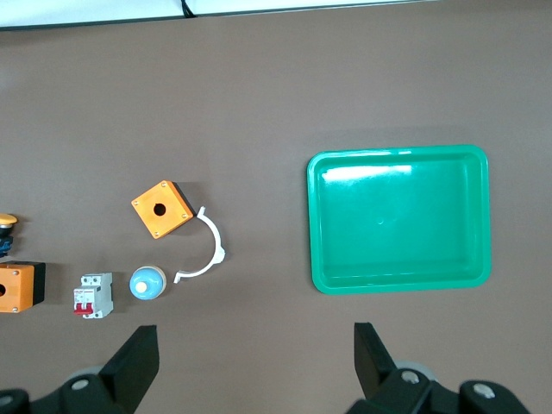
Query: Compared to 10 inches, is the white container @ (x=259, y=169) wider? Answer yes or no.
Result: I can't spot any white container.
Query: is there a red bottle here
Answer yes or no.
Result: No
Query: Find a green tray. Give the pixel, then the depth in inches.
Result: (x=396, y=216), 25.1 inches
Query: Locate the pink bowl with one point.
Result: I don't see the pink bowl anywhere in the frame.
